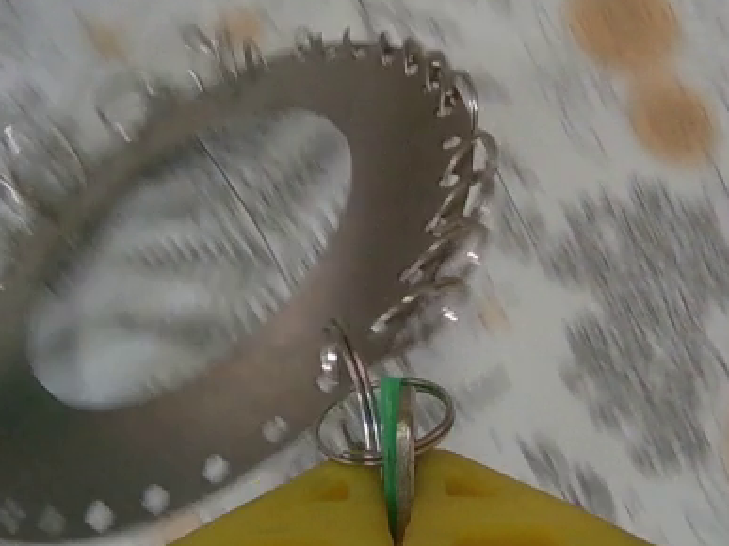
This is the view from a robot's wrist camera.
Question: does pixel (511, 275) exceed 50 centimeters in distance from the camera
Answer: no

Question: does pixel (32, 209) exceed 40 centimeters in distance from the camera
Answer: no

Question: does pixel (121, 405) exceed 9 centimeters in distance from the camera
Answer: yes

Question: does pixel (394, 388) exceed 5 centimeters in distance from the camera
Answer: yes

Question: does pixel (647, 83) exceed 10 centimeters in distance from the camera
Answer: yes

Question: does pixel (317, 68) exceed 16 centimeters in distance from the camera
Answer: yes

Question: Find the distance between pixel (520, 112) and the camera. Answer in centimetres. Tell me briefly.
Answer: Estimated at 23.2 centimeters.

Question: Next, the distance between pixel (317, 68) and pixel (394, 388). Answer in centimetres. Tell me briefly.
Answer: ~15.4 centimeters

